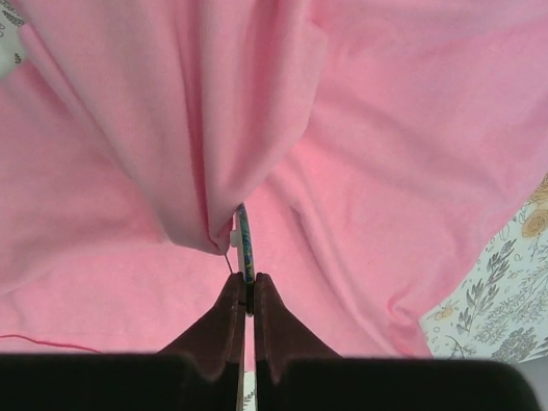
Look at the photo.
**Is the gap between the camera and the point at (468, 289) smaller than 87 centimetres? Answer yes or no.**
Yes

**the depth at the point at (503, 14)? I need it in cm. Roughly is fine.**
22 centimetres

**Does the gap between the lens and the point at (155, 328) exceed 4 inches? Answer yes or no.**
Yes

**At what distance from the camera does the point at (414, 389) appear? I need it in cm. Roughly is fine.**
3 centimetres

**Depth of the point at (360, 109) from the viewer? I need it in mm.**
229 millimetres

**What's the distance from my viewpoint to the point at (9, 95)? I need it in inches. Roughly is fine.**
7 inches

